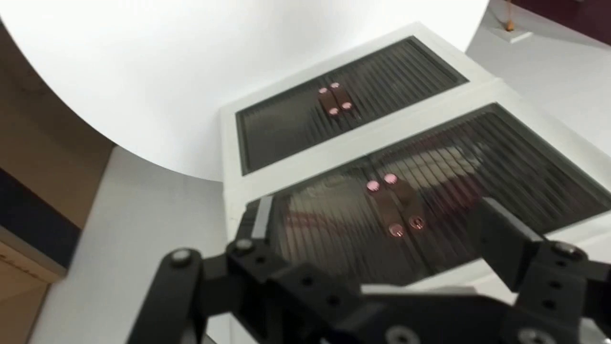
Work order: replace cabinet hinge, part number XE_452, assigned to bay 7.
Estimate how far point (448, 100) lies from the ribbed doors at pixel (478, 165) in the physical scene.
Answer: Measured in 3D, the distance from the ribbed doors at pixel (478, 165) to point (448, 100) is 13.4 cm.
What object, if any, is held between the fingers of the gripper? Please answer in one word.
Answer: Nothing
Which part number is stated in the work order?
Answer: The part number stated is XE_452.
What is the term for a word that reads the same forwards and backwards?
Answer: A palindrome
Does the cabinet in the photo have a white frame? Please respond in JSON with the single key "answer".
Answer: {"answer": "yes"}
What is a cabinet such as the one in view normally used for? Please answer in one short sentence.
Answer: A cabinet is normally used for storing items.
Length of the straight line joining point (10, 250) and point (493, 71)?
Answer: The estimated distance from point (493, 71) to point (10, 250) is 138.1 cm.
